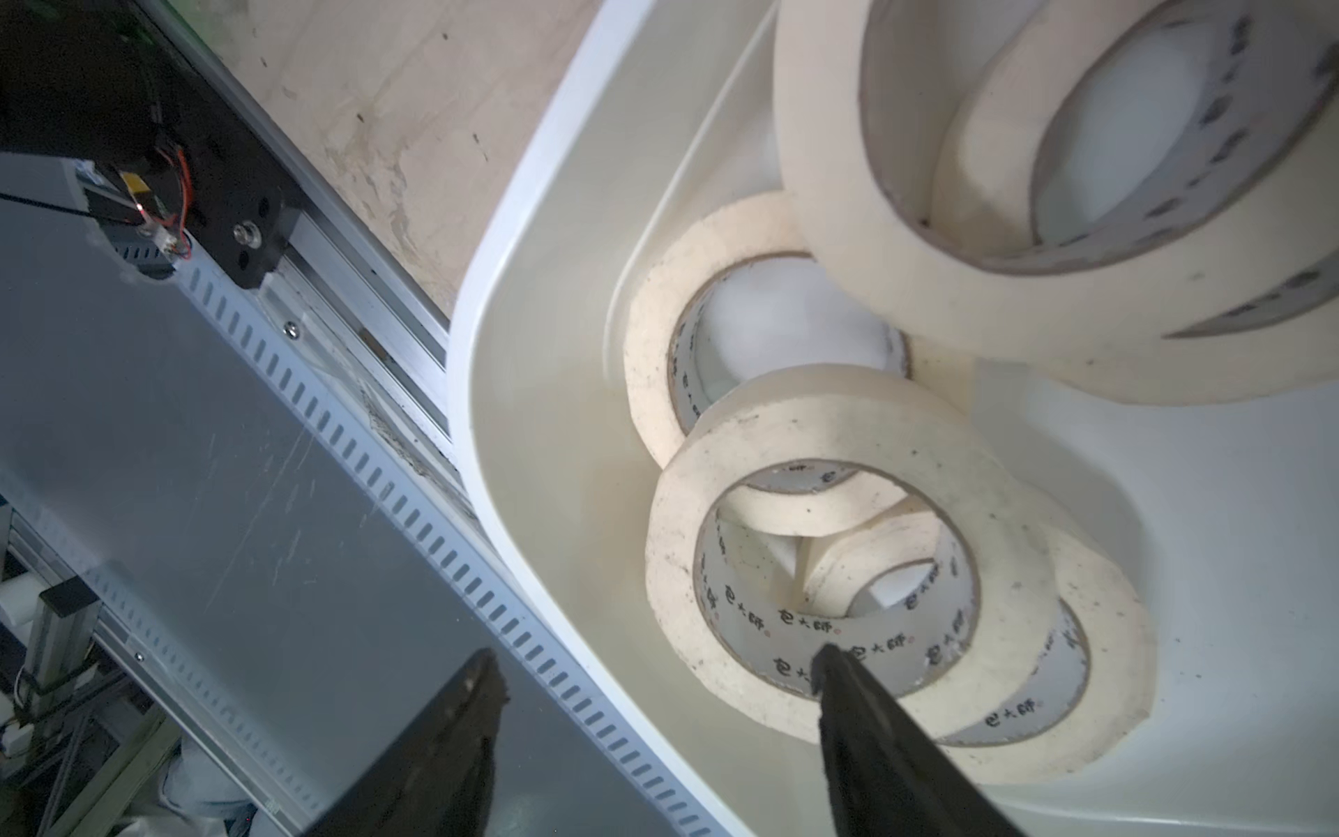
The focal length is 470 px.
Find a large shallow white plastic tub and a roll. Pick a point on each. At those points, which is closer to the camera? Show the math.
Large shallow white plastic tub: at (1201, 492), depth ~ 16.9 cm
Roll: at (950, 649), depth ~ 13.7 cm
Compare the depths: 13.7 < 16.9
Answer: roll
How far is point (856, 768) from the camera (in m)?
0.080
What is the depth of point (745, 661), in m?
0.159
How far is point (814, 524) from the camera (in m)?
0.176
